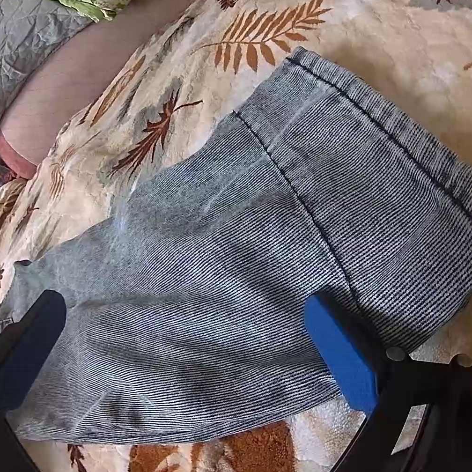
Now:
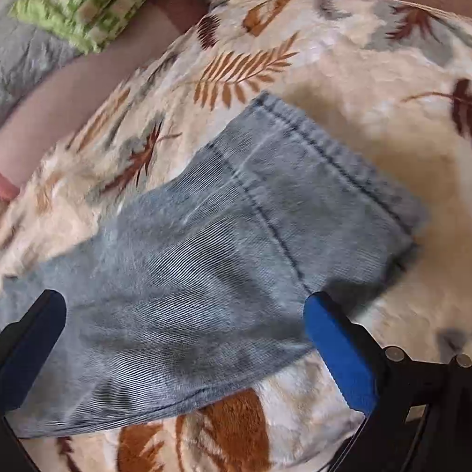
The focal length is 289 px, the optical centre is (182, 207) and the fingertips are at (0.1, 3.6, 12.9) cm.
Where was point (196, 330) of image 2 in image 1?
[220, 347]
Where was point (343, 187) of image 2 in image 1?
[409, 175]
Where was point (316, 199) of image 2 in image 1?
[375, 189]
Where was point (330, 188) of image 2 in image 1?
[393, 174]
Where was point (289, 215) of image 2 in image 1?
[340, 209]
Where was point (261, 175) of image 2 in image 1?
[302, 153]
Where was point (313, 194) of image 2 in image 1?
[370, 181]
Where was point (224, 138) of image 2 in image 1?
[253, 105]
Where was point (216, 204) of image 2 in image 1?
[244, 188]
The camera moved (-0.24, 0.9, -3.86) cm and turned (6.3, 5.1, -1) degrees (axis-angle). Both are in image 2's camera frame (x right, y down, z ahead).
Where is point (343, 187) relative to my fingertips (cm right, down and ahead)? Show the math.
In image 1: (409, 175)
Lens distortion: too large to triangulate
Estimated depth: about 13.4 cm
Right of the camera: about 8.4 cm
Down from the camera: about -1.1 cm
From the fingertips = (right, down, depth) - fingertips = (8.4, -1.1, 13.4) - (0.1, 3.6, 12.9) = (8.3, -4.7, 0.5) cm
Is that point where the fingertips would close? no
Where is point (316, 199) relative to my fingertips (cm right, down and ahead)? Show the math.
In image 1: (375, 189)
Lens distortion: too large to triangulate
Estimated depth: about 14.5 cm
Right of the camera: about 7.3 cm
Down from the camera: about -0.5 cm
From the fingertips = (right, down, depth) - fingertips = (7.3, -0.5, 14.5) - (0.1, 3.6, 12.9) = (7.2, -4.1, 1.6) cm
Is that point where the fingertips would close? no
